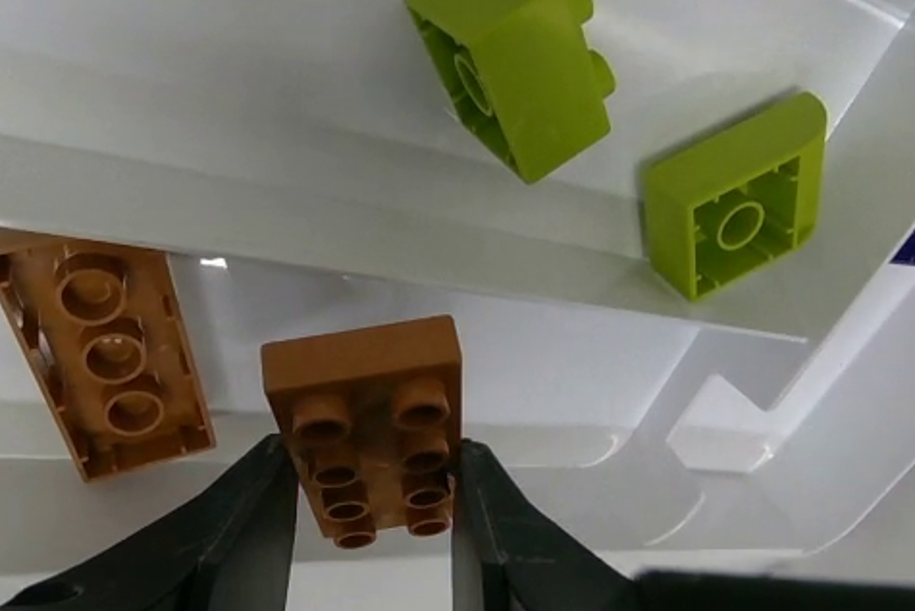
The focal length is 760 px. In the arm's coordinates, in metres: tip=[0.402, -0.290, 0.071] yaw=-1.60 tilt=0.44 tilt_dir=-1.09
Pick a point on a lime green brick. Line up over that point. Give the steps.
Lime green brick: pixel (497, 18)
Going straight down, the gripper lands at: (362, 456)
Gap right in the picture ≈ 0.031 m
Gap up in the picture ≈ 0.075 m
Picture right, in the arm's axes = (cos(yaw), sin(yaw)) = (cos(-1.60), sin(-1.60)) = (-0.029, -1.000)
Picture up, in the arm's axes = (-sin(yaw), cos(yaw)) = (1.000, -0.029)
Move = gap right × picture right + gap up × picture up = 0.031 × (-0.029, -1.000) + 0.075 × (1.000, -0.029) = (0.074, -0.033) m
New position = tip + move = (0.402, -0.290) + (0.074, -0.033) = (0.476, -0.323) m
Length of the move = √(0.074² + (-0.033)²) = 0.081 m
Already lined up (within 0.02 m)? 0.081 ≥ 0.02, so no
